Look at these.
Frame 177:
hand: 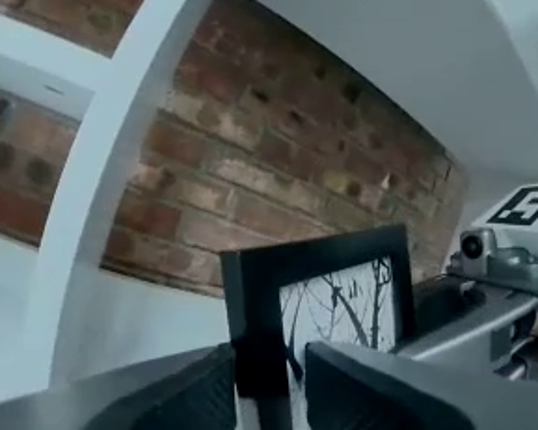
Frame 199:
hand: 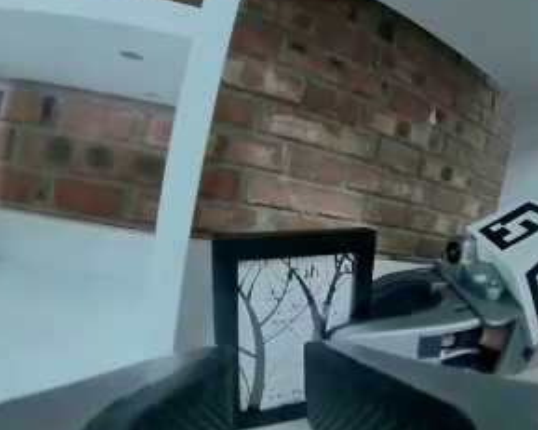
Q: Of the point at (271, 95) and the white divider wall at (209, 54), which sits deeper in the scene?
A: The point at (271, 95).
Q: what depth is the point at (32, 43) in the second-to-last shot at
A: 3.2 inches.
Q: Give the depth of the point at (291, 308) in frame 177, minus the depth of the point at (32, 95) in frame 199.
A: -8.1 inches.
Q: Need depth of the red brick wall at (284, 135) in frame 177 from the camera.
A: 19.0 inches.
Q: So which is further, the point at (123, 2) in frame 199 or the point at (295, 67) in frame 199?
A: The point at (295, 67) in frame 199.
